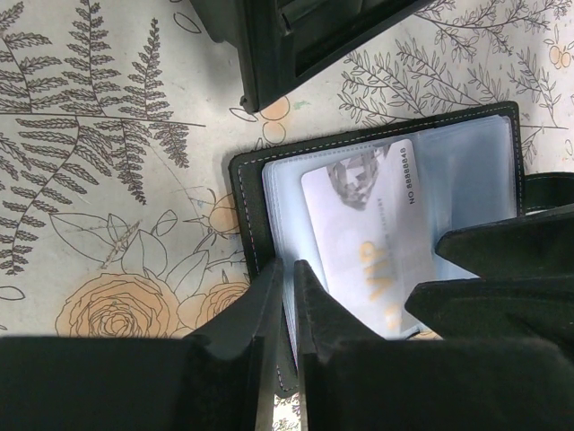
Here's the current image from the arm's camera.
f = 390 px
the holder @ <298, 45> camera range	11 centimeters
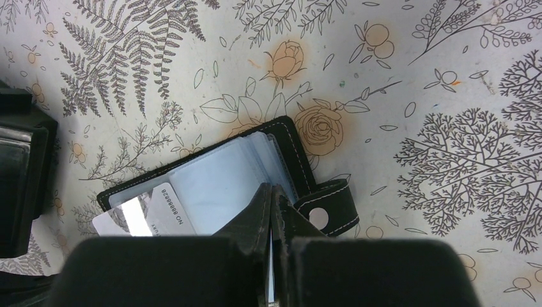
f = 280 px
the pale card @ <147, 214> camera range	18 centimeters
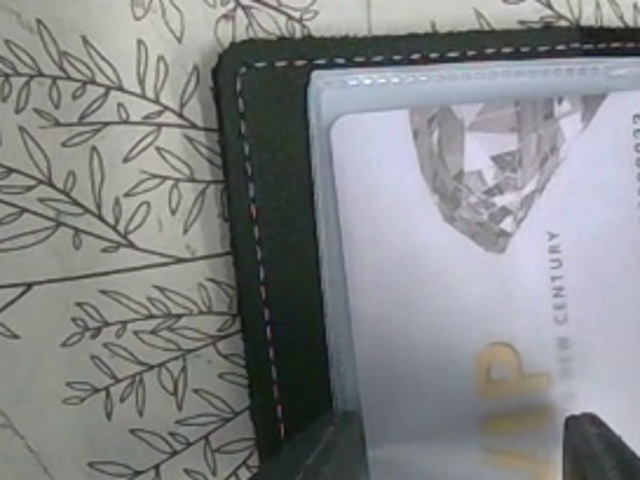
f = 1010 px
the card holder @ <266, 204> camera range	15 centimeters
